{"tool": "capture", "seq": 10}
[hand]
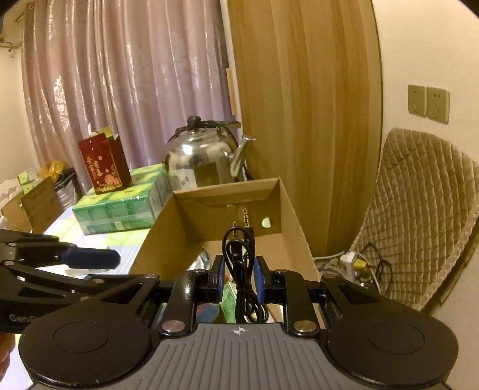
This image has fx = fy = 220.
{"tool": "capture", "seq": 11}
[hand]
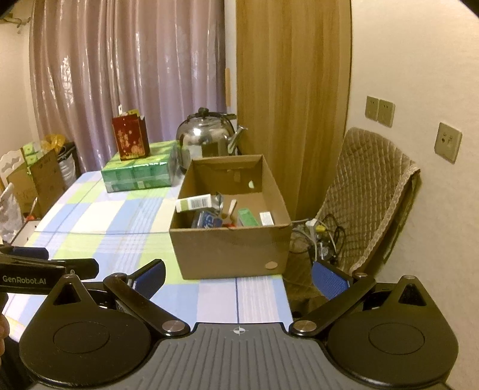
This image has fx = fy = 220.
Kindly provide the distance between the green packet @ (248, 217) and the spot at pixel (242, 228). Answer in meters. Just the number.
0.150
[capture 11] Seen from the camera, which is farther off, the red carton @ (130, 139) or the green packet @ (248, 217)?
red carton
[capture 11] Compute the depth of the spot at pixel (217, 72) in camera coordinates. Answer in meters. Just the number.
1.410
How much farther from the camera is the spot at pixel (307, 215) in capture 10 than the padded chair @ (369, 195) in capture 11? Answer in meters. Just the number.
0.121
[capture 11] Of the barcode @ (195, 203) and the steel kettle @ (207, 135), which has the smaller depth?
barcode
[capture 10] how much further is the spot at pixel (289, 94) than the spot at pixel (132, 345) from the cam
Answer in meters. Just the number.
0.550
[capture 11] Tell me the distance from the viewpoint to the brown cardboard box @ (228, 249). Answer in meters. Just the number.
0.389
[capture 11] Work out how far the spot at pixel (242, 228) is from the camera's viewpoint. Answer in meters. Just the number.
0.366
